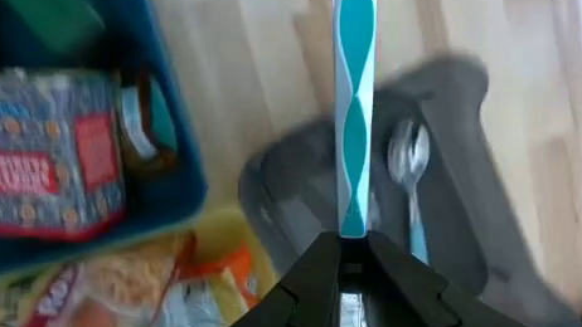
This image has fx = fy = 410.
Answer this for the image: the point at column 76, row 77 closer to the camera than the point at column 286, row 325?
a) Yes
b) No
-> b
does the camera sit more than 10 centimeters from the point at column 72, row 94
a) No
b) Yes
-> b
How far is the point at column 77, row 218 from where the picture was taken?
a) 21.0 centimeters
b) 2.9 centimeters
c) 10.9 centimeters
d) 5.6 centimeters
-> a
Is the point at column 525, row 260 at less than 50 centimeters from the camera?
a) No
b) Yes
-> b
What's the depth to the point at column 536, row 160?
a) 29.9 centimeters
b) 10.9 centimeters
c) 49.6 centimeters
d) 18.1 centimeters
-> a
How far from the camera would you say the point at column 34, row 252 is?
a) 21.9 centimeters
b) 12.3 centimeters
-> a
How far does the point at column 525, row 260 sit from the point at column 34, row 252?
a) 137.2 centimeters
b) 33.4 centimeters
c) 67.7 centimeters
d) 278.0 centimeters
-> b
